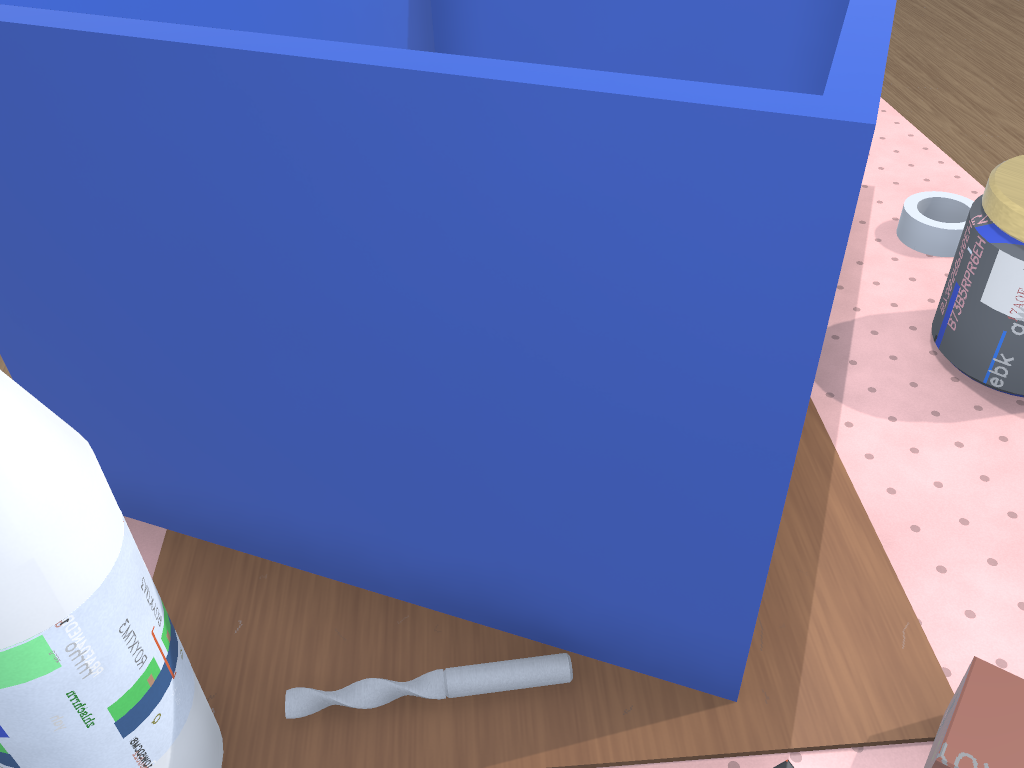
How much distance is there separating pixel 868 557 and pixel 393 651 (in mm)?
197

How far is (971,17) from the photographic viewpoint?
2.559 metres

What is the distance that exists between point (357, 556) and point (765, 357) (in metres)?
0.193

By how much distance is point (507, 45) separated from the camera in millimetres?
620

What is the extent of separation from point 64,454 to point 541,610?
17.8cm

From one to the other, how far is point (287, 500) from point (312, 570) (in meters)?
0.042

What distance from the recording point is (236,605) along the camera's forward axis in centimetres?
36.7

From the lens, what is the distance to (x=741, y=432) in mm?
250

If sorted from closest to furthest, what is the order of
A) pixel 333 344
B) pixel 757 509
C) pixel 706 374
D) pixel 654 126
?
pixel 654 126 < pixel 706 374 < pixel 757 509 < pixel 333 344

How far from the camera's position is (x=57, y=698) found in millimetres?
237

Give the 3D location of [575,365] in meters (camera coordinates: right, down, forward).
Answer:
(0.018, -0.005, 0.256)

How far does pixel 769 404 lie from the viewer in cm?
24.0

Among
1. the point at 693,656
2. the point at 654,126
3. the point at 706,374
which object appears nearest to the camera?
the point at 654,126

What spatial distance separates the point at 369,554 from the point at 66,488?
15.0 centimetres

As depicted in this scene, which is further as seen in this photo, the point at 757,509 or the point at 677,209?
the point at 757,509

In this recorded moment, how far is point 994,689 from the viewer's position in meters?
0.289

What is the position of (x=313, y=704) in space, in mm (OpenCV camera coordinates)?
(-71, 115, 326)

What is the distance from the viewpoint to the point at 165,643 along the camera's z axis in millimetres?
270

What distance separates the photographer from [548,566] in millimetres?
318

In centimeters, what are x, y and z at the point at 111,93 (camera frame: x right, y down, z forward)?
(-11.2, -8.1, 25.5)

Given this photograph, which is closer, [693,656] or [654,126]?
[654,126]
